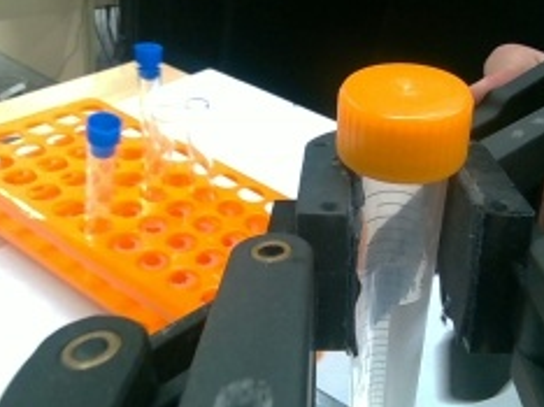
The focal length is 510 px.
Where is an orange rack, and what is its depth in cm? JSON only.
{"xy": [145, 263], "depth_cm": 28.3}
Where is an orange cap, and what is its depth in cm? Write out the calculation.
Pixel: (405, 103)
Opposite edges: (338, 123), (470, 123)
Span in the image = 470 - 338 = 132 px
Physical span: about 2.2 cm
Distance from the camera = focal length * physical span / span in the image = 510 * 2.2 / 132 = 8.5 cm
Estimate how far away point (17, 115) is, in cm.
49.0
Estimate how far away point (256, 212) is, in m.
0.330
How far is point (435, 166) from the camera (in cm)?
8.1
